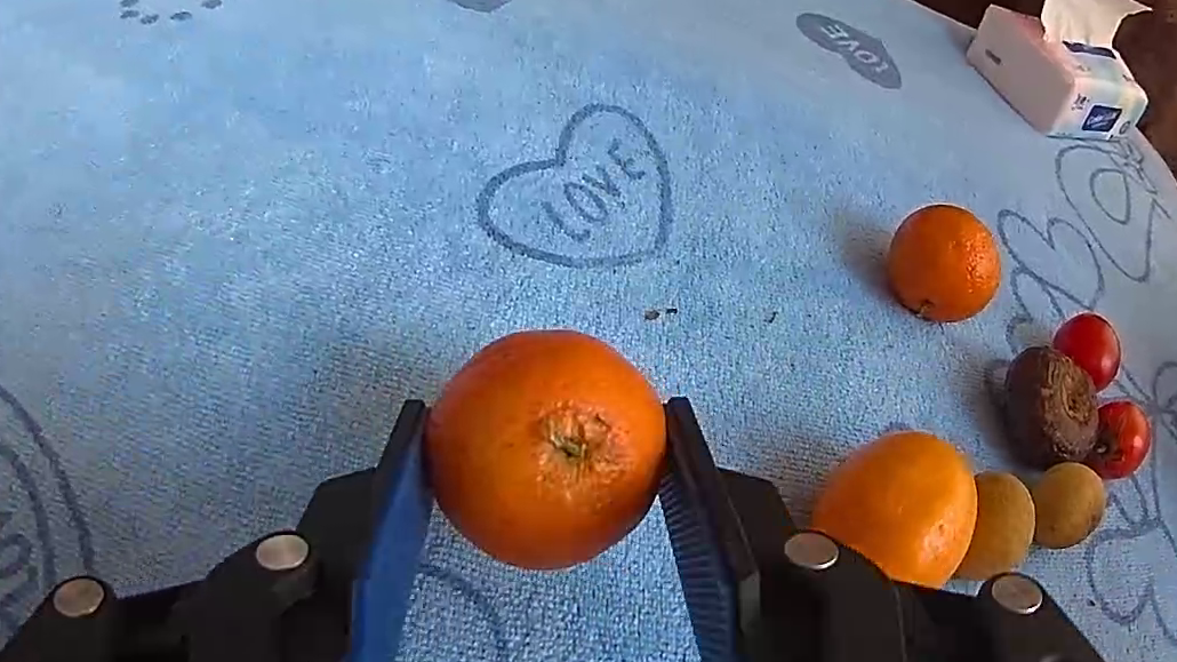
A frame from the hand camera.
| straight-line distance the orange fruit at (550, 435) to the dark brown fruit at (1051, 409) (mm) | 166 |
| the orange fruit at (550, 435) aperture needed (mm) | 38 |
